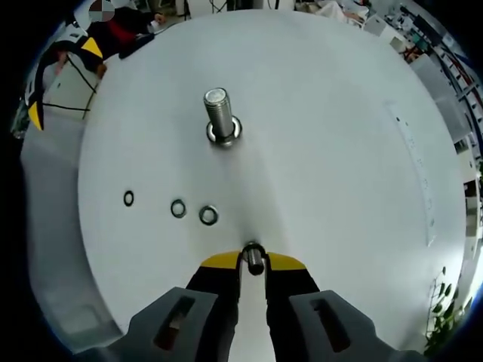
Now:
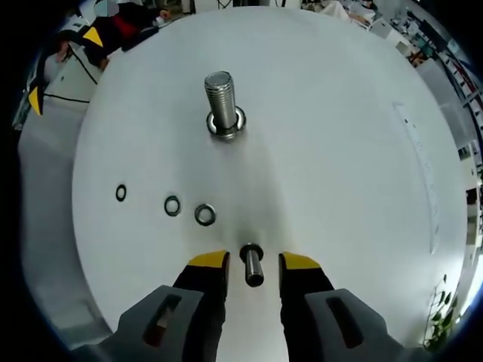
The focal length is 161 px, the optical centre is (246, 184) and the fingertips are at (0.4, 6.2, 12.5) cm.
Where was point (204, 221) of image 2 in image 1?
[208, 221]
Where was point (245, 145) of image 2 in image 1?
[242, 150]
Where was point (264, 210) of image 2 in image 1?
[263, 211]
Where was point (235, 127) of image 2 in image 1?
[232, 135]
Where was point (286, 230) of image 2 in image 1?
[281, 229]
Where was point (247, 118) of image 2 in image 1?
[243, 126]
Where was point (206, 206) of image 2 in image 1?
[209, 207]
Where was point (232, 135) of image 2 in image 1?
[230, 142]
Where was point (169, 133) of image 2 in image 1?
[171, 142]
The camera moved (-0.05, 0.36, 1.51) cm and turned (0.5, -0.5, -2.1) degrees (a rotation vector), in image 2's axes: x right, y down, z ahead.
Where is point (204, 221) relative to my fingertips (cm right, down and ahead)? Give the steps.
In image 1: (208, 221)
Lens distortion: small
Without the rotation = (208, 221) rotated by (-0.5, 0.5, 2.1) degrees = (208, 221)
Disparity in x = 208 − 204 = 4 px, too small to triangulate
Estimated depth ≈ 13.3 cm
Right of the camera ≈ -3.7 cm
Down from the camera ≈ 3.2 cm
Offset = (right, down, depth) − fingertips = (-3.7, 3.2, 13.3) − (0.4, 6.2, 12.5) = (-4.1, -3.0, 0.8) cm
Is that point where the fingertips would close? no
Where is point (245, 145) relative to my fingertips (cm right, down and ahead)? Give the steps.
In image 1: (242, 150)
Lens distortion: small
Without the rotation = (242, 150) rotated by (-0.5, 0.5, 2.1) degrees = (245, 151)
Disparity in y = 151 − 145 = 6 px, too small to triangulate
Estimated depth ≈ 14.7 cm
Right of the camera = (x − centre x) × depth / focal length = (245 − 246) × 14.7 / 161 = -0.1 cm
Down from the camera = (y − centre y) × depth / focal length = (145 − 184) × 14.7 / 161 = -3.6 cm
Offset = (right, down, depth) − fingertips = (-0.1, -3.6, 14.7) − (0.4, 6.2, 12.5) = (-0.5, -9.8, 2.2) cm
Is that point where the fingertips would close? no
